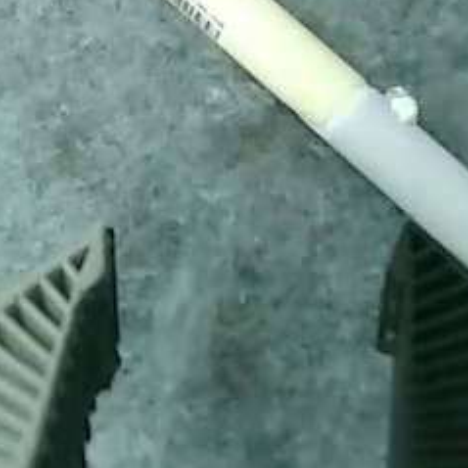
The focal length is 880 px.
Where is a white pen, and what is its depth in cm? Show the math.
Location: (365, 128)
Edges: (344, 158), (404, 90)
Size in the image = √((404 - 344)² + (158 - 90)²) = 91 px
Real size ≈ 1.5 cm
Depth = focal length × real size / size in the image = 880 × 1.5 / 91 = 14.5 cm
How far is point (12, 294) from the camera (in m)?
0.115
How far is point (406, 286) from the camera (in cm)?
12.0
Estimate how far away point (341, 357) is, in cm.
14.7
